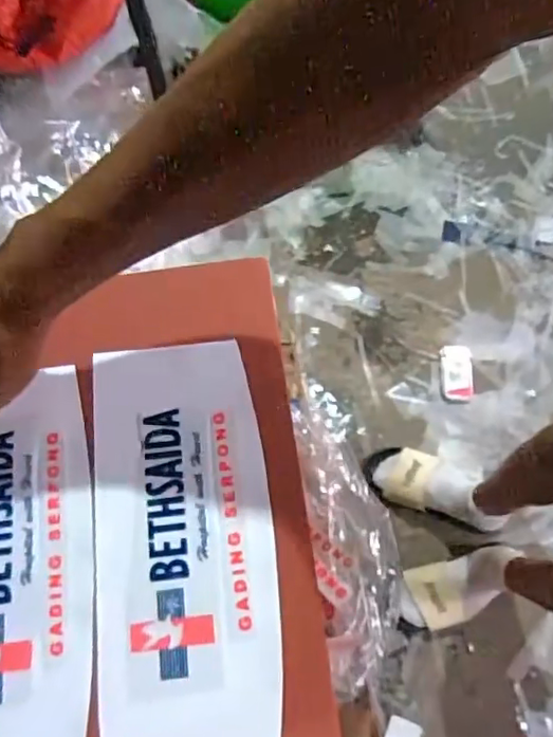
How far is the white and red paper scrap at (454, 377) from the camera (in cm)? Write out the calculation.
Endpoints: (455, 345), (458, 402)
Physical size: about 12.1 cm
Size in pixels = sqrt((458 - 455)^2 + (402 - 345)^2) = 57 px
Focal length: about 620 px
Distance from the camera = focal length * physical size / size in pixels = 620 * 12.1 / 57 = 131.6 cm
